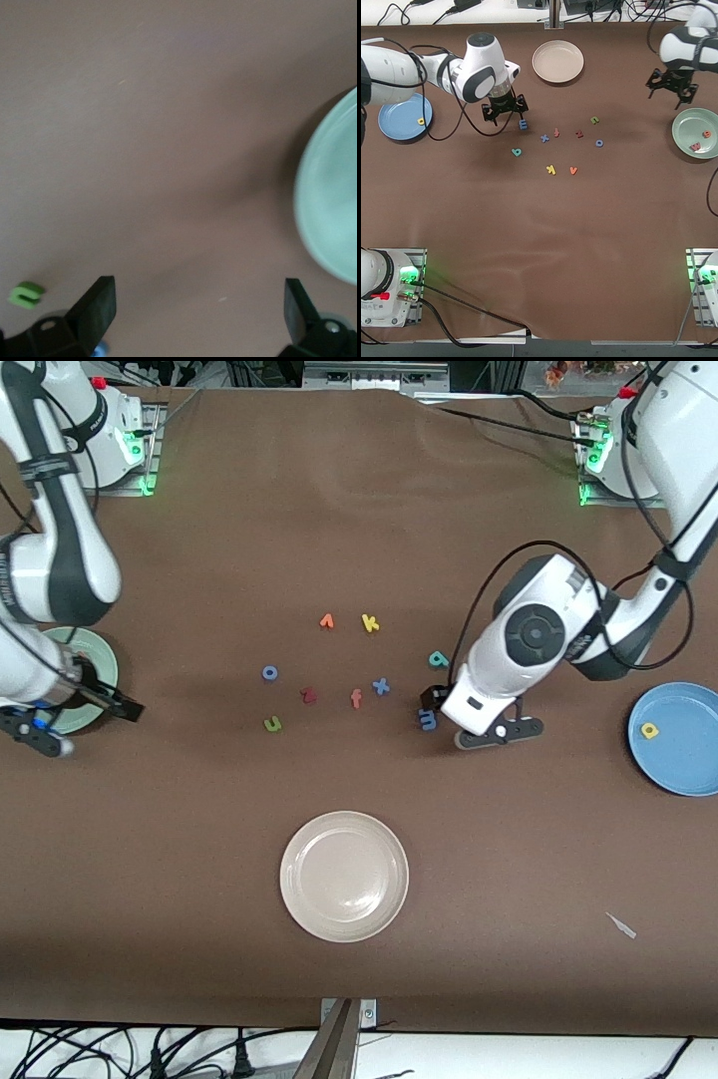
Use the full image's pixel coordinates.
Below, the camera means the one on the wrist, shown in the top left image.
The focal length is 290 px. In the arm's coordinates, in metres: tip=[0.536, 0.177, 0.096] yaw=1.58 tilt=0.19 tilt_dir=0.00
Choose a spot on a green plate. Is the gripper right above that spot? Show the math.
Green plate: pixel (353, 193)
Where the gripper would land: (208, 212)
Error right in the image ≈ 0.127 m
Error up in the image ≈ 0.019 m
Image right, in the arm's axes = (cos(yaw), sin(yaw)) = (cos(1.58), sin(1.58)) = (-0.009, 1.000)
Image up, in the arm's axes = (-sin(yaw), cos(yaw)) = (-1.000, -0.009)
Move = error right × image right + error up × image up = 0.127 × (-0.009, 1.000) + 0.019 × (-1.000, -0.009) = (-0.020, 0.127) m
New position = tip + move = (0.536, 0.177) + (-0.020, 0.127) = (0.516, 0.304) m
Length of the move = √((-0.020)² + 0.127²) = 0.129 m
Lined up (within 0.02 m)? 0.129 ≥ 0.02, so no
